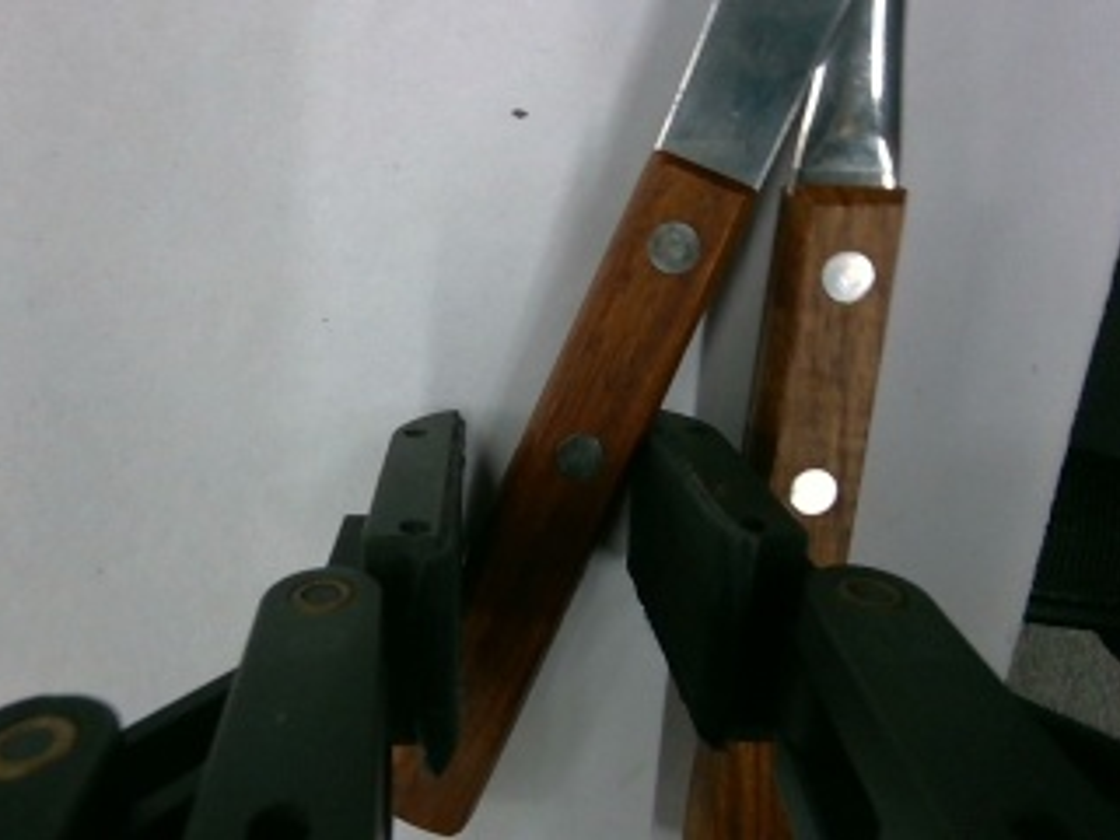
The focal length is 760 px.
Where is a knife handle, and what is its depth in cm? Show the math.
Location: (663, 267)
Opposite edges: (508, 472), (603, 516)
Span in pixels = sqrt((603 - 508)^2 + (516 - 472)^2) = 105 px
Physical span ≈ 1.2 cm
Depth = focal length * physical span / span in pixels = 760 * 1.2 / 105 = 8.7 cm
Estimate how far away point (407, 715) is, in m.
0.073
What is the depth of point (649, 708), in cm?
11.8
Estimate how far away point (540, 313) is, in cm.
10.5
